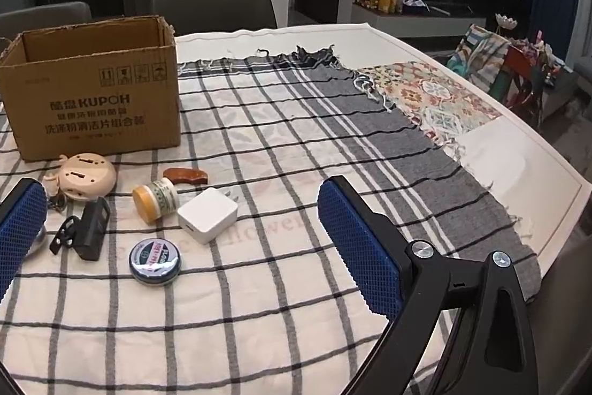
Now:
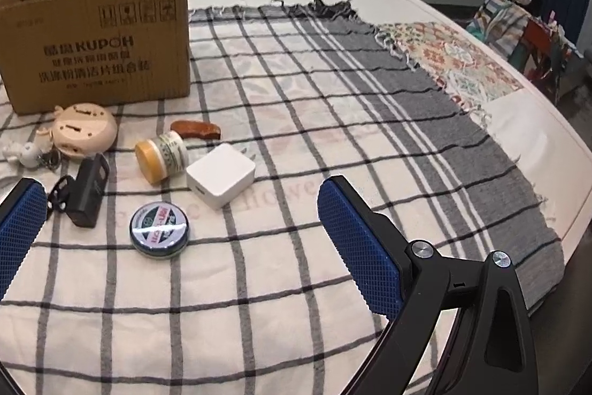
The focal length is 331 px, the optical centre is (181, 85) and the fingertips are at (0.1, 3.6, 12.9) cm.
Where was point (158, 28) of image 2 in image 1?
[151, 87]
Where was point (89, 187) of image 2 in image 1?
[93, 226]
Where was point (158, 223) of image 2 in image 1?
[153, 256]
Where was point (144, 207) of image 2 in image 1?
[141, 242]
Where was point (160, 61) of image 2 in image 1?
[153, 116]
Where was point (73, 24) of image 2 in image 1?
[76, 83]
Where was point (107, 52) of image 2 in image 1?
[107, 108]
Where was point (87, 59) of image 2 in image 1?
[89, 114]
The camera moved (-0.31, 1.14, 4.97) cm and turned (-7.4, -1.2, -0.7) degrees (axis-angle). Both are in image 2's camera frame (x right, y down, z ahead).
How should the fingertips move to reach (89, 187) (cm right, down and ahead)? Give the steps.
Match in image 1: (93, 226)
Lens distortion: too large to triangulate
Depth ≈ 27.3 cm
Right of the camera ≈ -8.1 cm
Down from the camera ≈ 9.0 cm
Offset = (right, down, depth) - fingertips = (-8.1, 9.0, 27.3) - (0.1, 3.6, 12.9) = (-8.2, 5.4, 14.4) cm
Between the fingers? no
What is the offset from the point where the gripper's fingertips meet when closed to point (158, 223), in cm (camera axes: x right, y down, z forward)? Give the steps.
Match in image 1: (153, 256)
Lens distortion: too large to triangulate
Depth ≈ 25.0 cm
Right of the camera ≈ -1.8 cm
Down from the camera ≈ 11.2 cm
Offset = (right, down, depth) - fingertips = (-1.8, 11.2, 25.0) - (0.1, 3.6, 12.9) = (-1.9, 7.6, 12.1) cm
Between the fingers? no
